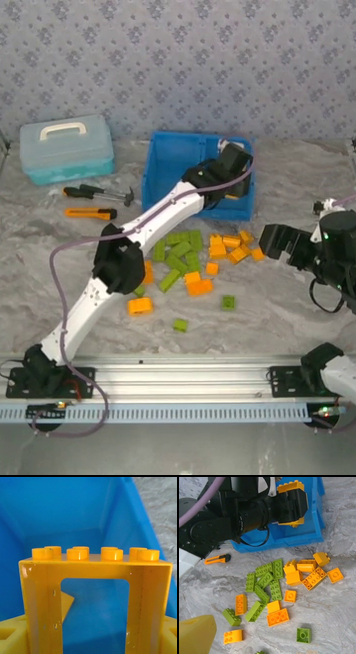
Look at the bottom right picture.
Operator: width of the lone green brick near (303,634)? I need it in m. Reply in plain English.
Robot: It's about 0.036 m across.
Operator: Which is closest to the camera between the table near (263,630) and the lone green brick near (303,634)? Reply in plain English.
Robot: Closer: the lone green brick
